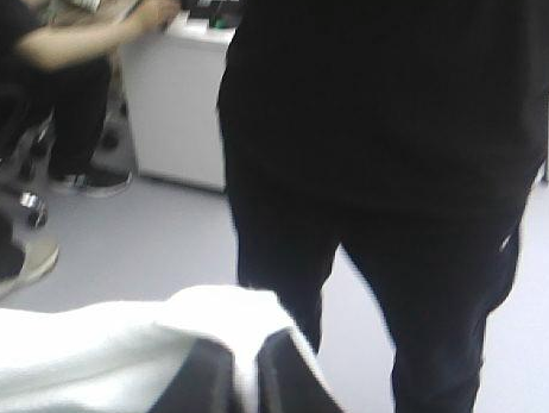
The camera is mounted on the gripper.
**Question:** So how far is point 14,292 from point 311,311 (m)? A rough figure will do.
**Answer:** 0.91m

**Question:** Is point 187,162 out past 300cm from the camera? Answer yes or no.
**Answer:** No

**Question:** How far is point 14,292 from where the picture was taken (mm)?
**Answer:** 1501mm

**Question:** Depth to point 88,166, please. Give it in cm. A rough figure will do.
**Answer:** 185cm

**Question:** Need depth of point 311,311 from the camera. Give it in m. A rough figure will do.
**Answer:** 0.96m

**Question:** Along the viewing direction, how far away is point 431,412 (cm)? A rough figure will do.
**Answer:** 97cm

